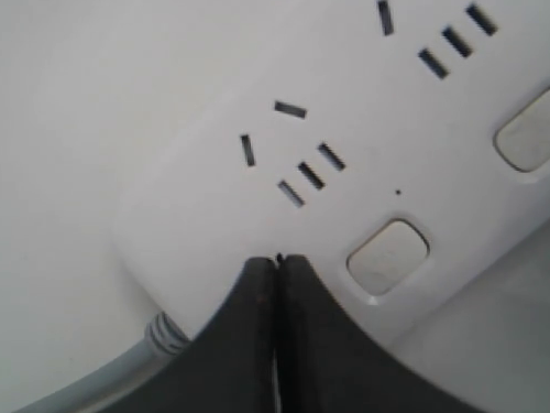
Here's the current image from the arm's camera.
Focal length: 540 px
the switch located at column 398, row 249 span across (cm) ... 1.1
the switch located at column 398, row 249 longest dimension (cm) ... 1.7
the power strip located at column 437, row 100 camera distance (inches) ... 4.3
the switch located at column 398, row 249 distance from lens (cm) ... 11.6
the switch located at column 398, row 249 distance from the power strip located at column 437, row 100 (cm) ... 3.2
